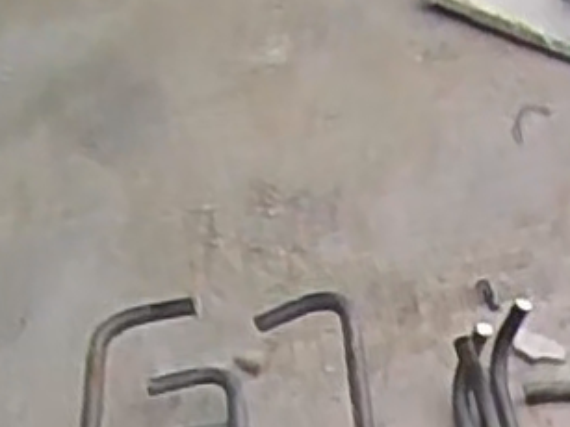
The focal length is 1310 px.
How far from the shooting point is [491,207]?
2.794 ft

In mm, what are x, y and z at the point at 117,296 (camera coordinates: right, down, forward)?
(-99, 50, 810)

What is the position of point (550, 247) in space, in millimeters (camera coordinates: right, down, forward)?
(166, 22, 810)

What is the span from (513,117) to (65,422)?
1.296ft

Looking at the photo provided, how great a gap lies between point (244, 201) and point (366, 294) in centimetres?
13.0

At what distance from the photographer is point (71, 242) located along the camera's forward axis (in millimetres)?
857

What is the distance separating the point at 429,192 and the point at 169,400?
252mm

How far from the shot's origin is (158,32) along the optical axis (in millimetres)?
1087

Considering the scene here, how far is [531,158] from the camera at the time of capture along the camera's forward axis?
89.7 centimetres

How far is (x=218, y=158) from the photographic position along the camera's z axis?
0.94 metres

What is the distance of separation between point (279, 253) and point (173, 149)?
0.473 feet

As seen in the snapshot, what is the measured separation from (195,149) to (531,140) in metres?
0.24

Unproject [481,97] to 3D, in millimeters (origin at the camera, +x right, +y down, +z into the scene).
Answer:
(145, -86, 965)

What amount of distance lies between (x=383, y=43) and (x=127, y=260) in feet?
1.02

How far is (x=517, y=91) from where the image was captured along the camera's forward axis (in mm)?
966

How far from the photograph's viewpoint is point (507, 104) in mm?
957

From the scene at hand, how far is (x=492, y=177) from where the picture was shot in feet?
2.89

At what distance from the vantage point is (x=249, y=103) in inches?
39.21
